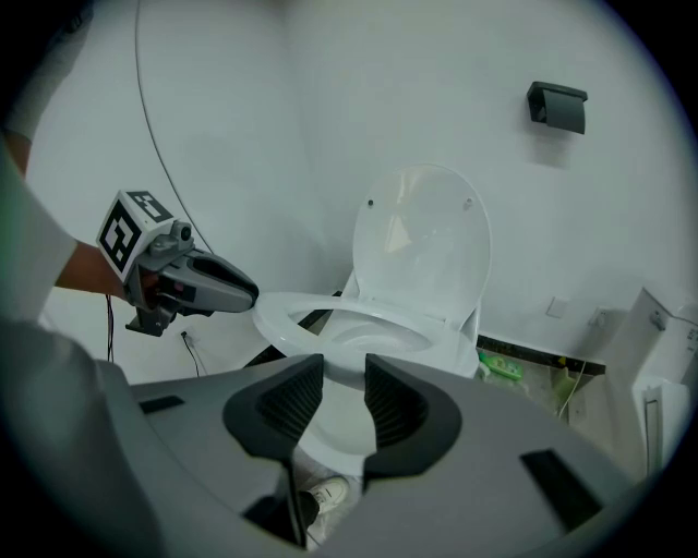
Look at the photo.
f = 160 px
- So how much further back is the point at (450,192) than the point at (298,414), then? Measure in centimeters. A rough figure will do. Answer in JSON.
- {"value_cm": 23}
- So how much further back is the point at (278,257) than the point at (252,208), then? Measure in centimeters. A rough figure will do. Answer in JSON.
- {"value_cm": 16}
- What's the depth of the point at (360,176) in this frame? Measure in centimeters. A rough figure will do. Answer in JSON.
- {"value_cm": 71}
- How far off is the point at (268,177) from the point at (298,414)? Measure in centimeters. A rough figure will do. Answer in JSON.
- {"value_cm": 91}
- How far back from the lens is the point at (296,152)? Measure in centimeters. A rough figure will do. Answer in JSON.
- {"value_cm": 76}
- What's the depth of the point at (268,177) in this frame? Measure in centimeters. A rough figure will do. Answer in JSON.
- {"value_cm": 69}
